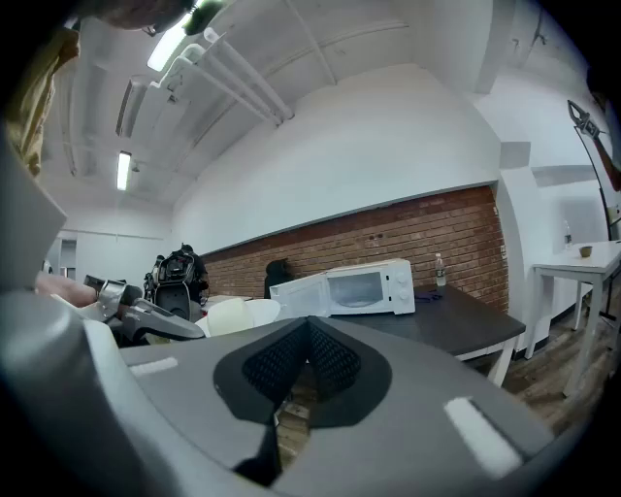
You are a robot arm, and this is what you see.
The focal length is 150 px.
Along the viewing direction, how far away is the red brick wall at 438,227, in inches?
36.3 inches
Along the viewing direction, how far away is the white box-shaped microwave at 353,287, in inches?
37.7 inches
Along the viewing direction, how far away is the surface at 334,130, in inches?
46.8 inches
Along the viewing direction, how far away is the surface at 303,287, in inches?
23.6 inches
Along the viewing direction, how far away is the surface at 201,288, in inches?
52.6 inches
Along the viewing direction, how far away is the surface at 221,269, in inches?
83.5 inches
